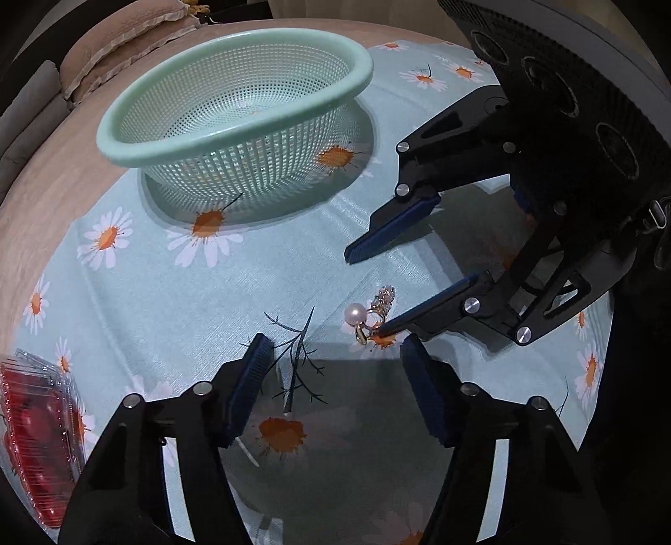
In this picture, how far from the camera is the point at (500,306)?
It's about 9.1 centimeters away.
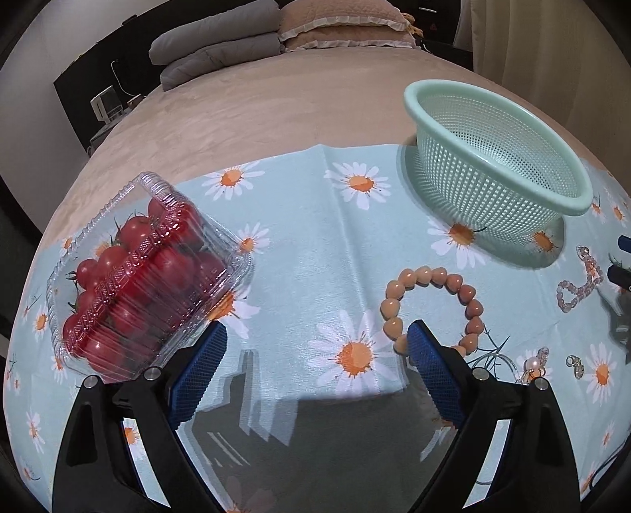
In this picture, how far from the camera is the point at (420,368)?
It's about 9.4 centimeters away.
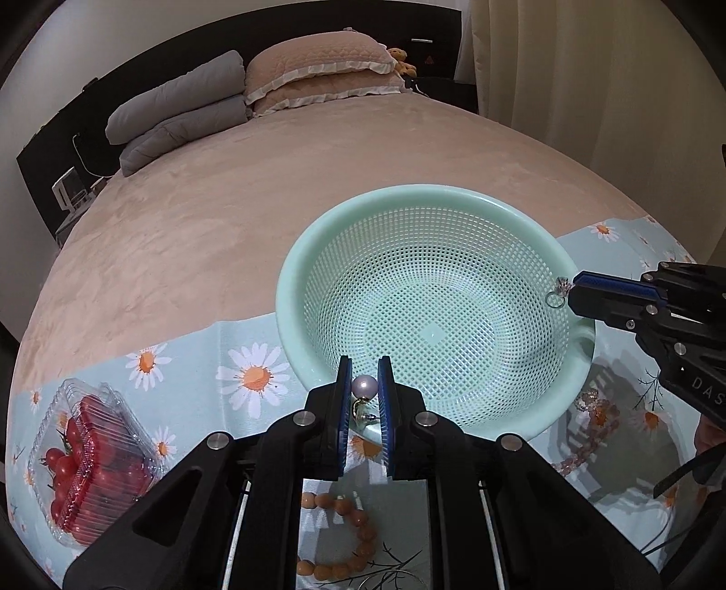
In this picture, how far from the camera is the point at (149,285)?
It's about 28.7 centimeters away.
